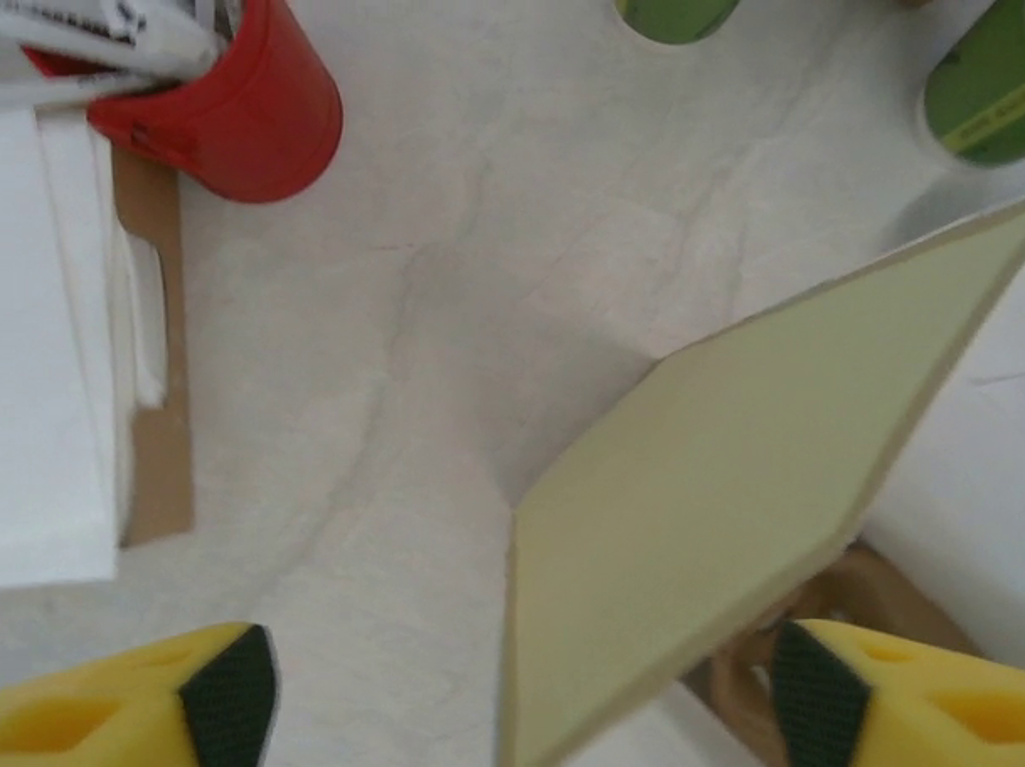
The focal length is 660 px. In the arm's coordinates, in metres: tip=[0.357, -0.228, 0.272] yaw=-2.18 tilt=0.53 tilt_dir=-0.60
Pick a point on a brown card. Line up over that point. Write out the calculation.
Brown card: at (157, 419)
Spot straight below the gripper: (521, 510)
Offset right in the image ≈ -0.172 m
Offset up in the image ≈ 0.045 m
Image right, in the arm's axes = (cos(yaw), sin(yaw)) = (cos(-2.18), sin(-2.18)) = (-0.572, -0.820)
Image up, in the arm's axes = (-sin(yaw), cos(yaw)) = (0.820, -0.572)
Move = offset right × image right + offset up × image up = -0.172 × (-0.572, -0.820) + 0.045 × (0.820, -0.572) = (0.135, 0.115) m
Goal = tip + move = (0.357, -0.228) + (0.135, 0.115) = (0.492, -0.113) m
Length of the move = √(0.135² + 0.115²) = 0.177 m
Already lined up (within 0.02 m)? 0.177 ≥ 0.02, so no
